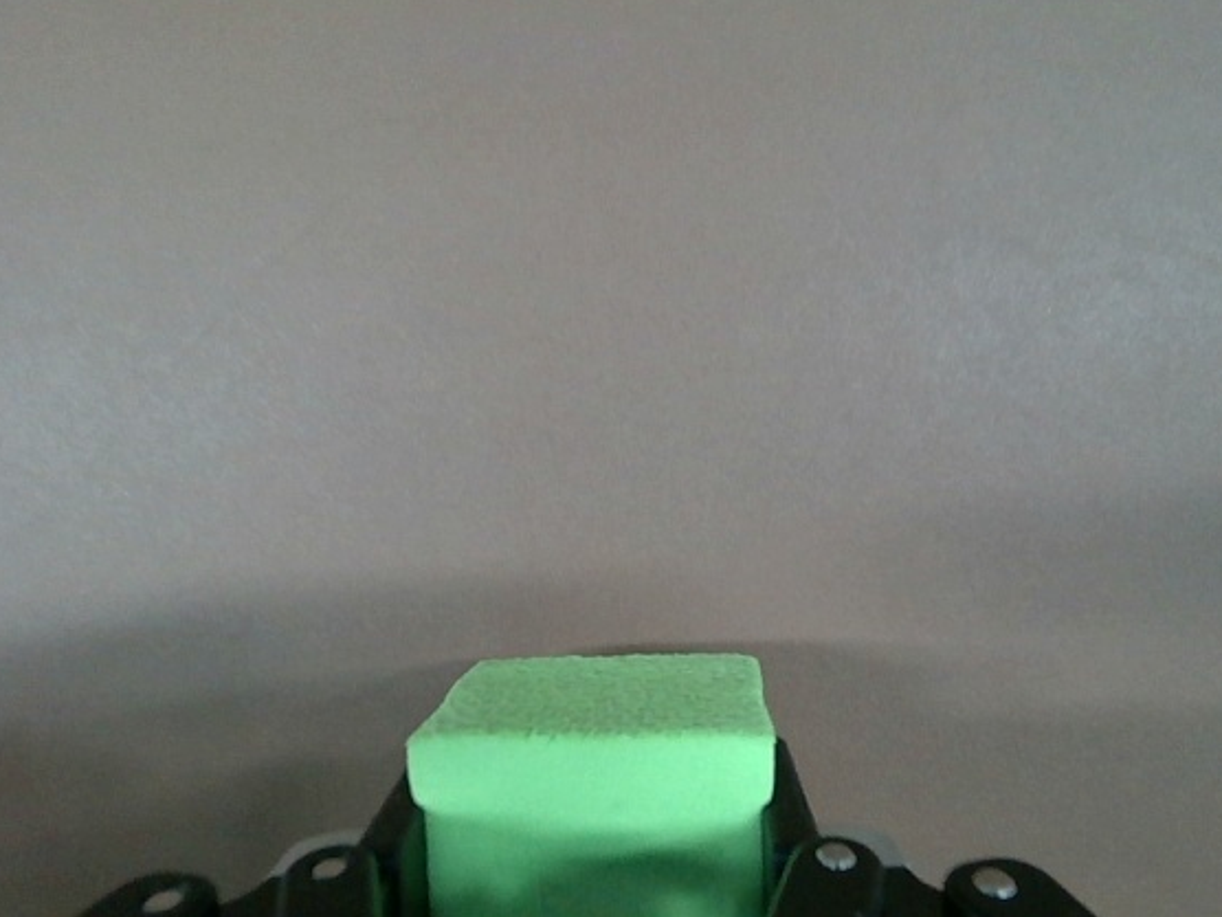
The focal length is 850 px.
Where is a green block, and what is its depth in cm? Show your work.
Position in the image: (594, 790)
Edges: (427, 821), (759, 821)
Size in pixels = 759 - 427 = 332 px
Actual size ≈ 5.1 cm
Depth = focal length · actual size / size in pixels = 850 · 5.1 / 332 = 13.1 cm
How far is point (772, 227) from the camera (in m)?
0.21
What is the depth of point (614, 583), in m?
0.21
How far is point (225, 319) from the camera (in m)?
0.22
